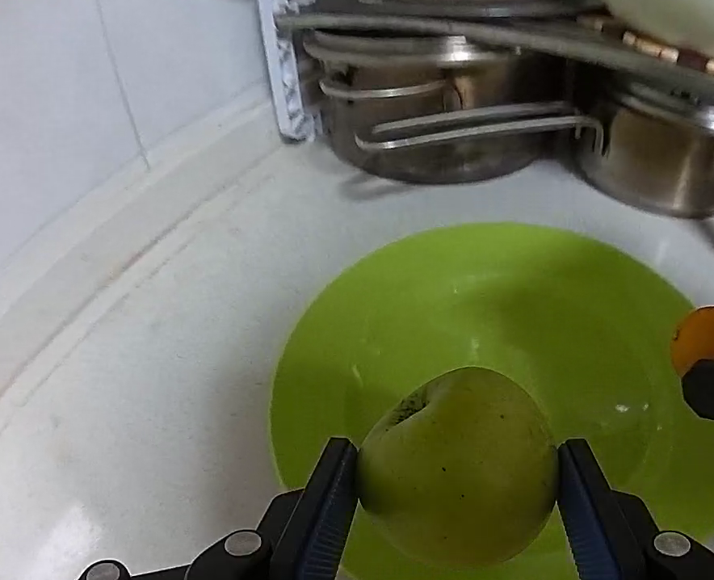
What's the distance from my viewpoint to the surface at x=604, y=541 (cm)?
around 6.9 centimeters

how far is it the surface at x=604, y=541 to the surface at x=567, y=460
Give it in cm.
around 3.1 centimeters

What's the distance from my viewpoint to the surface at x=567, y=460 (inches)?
around 3.9 inches

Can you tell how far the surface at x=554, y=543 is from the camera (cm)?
around 16.3 centimeters

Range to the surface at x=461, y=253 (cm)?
around 28.0 centimeters

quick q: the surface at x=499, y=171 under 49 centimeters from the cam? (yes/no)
yes

